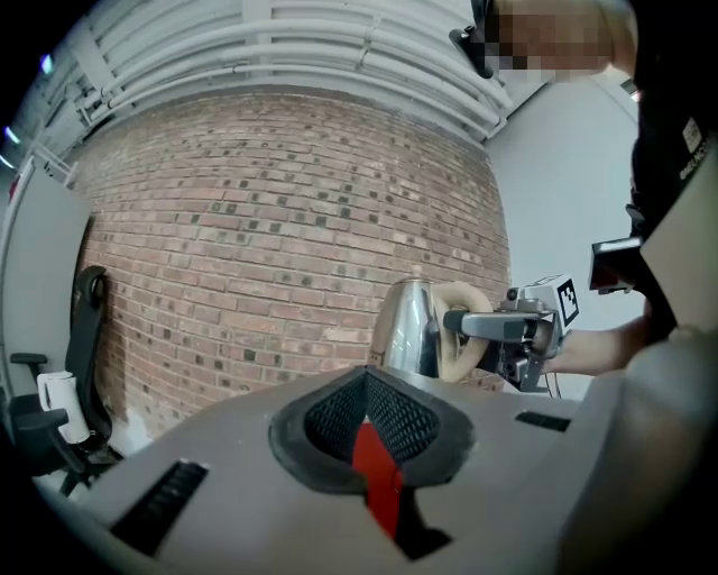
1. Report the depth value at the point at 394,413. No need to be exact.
Roughly 7 cm from the viewpoint.
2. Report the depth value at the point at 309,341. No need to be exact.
Roughly 56 cm from the viewpoint.
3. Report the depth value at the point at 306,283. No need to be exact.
Roughly 58 cm from the viewpoint.
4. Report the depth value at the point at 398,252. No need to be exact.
Roughly 68 cm from the viewpoint.
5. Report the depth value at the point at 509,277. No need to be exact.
Roughly 86 cm from the viewpoint.
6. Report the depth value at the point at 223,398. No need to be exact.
Roughly 45 cm from the viewpoint.
